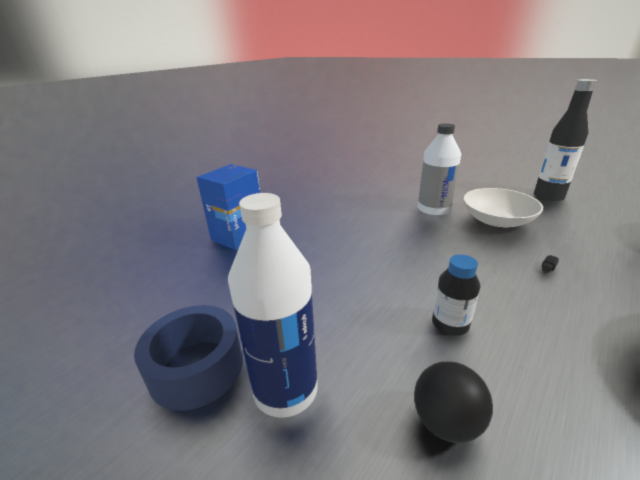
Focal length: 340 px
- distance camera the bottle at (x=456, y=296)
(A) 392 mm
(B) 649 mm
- (A) 392 mm
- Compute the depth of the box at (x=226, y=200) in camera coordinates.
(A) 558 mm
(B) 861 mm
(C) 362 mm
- (A) 558 mm
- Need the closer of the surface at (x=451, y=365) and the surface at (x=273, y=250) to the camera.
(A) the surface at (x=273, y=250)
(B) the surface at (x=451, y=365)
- (A) the surface at (x=273, y=250)
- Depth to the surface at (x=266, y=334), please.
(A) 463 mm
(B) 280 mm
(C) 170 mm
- (B) 280 mm
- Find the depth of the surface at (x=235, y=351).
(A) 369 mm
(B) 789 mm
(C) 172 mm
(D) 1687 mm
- (A) 369 mm
